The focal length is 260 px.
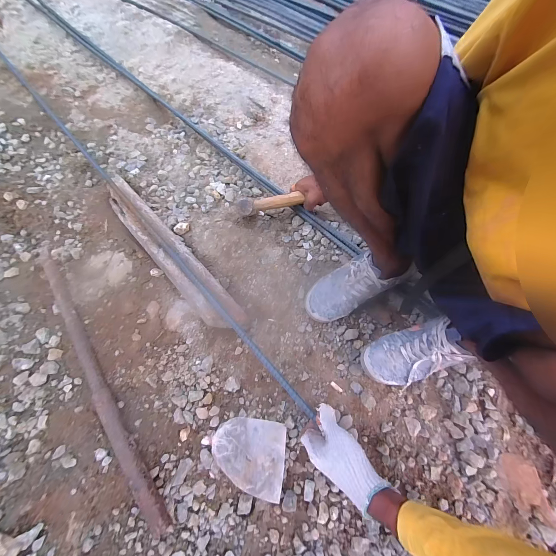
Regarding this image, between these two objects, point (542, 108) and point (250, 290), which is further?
point (250, 290)

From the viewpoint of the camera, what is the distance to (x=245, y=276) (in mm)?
657

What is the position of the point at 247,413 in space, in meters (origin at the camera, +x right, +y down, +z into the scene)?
(-0.061, 0.269, 0.526)

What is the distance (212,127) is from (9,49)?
1.070 metres

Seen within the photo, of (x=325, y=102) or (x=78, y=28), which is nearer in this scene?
(x=325, y=102)

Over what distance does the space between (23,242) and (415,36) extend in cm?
95.7

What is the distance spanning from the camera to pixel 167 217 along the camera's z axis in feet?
2.399

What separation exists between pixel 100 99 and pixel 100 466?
1133mm

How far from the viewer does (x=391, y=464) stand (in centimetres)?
48.3

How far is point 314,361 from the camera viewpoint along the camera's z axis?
575 millimetres

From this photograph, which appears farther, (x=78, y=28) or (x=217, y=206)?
(x=78, y=28)

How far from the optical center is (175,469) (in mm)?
481

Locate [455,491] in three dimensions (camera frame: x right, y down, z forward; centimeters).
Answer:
(31.2, 37.4, 46.2)

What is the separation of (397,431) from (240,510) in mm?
318

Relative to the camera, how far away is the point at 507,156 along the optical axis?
237 mm

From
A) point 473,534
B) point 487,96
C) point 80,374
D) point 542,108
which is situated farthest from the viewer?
point 80,374

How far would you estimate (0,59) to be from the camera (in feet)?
3.629

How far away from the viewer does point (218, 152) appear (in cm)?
82.1

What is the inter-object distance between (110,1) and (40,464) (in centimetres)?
182.4

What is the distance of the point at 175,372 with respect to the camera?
1.835 feet

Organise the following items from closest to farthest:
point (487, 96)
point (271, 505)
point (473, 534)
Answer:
point (487, 96) → point (473, 534) → point (271, 505)

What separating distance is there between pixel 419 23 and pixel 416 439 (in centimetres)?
60.1

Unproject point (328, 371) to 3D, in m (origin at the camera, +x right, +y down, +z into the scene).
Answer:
(0.107, 0.200, 0.563)
